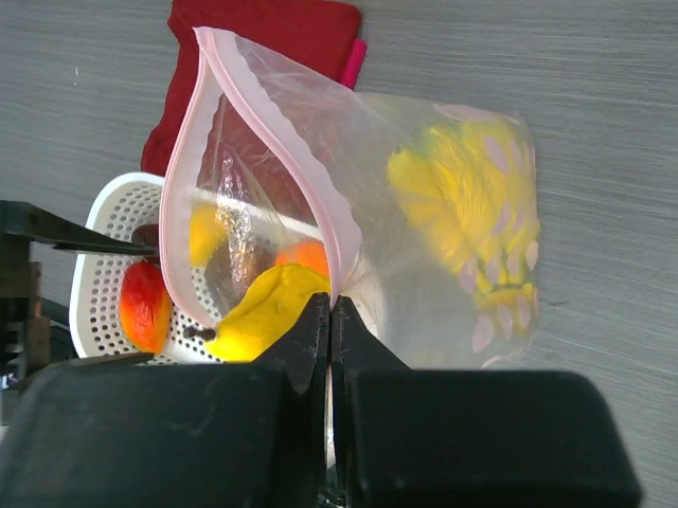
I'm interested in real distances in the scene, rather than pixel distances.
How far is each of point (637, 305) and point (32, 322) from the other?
49.0cm

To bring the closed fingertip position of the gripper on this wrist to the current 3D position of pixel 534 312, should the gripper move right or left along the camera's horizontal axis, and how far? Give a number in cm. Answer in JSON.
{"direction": "right", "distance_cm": 18.7}

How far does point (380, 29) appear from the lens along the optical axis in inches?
17.14

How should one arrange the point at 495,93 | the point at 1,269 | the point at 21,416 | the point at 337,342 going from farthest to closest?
the point at 495,93 > the point at 1,269 > the point at 337,342 > the point at 21,416

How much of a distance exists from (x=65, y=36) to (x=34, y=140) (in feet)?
0.512

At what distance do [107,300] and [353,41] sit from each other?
41.5 cm

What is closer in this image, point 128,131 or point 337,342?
point 337,342

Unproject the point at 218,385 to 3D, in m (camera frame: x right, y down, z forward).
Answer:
(-0.010, 0.011, 0.034)

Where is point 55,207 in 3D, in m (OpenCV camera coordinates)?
(-0.415, -0.067, 0.598)

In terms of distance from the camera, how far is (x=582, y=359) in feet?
1.253

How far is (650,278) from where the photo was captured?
1.189 feet

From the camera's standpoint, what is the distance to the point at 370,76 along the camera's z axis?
44.0 cm

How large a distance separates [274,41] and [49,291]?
0.488 metres

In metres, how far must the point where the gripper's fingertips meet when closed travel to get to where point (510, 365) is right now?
0.315

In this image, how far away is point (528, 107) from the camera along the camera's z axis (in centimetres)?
39.2

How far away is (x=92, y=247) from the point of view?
1.028 ft

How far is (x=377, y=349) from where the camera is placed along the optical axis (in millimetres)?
91

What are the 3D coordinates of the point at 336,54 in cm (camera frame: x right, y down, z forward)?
(-0.4, -20.4, 42.3)

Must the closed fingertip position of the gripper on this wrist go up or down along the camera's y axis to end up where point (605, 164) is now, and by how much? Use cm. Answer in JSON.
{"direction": "up", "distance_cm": 9.9}

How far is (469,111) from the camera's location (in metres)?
0.394

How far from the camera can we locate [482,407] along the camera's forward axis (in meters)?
0.033

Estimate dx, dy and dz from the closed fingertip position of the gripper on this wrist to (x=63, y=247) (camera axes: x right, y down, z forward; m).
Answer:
(-0.195, -0.023, 0.143)

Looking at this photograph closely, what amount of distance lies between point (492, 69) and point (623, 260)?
0.217 meters

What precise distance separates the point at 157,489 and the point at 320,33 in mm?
469

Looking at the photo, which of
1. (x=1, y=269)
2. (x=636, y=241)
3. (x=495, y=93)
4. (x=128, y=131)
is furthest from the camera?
(x=128, y=131)

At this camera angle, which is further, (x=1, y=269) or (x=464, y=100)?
(x=464, y=100)
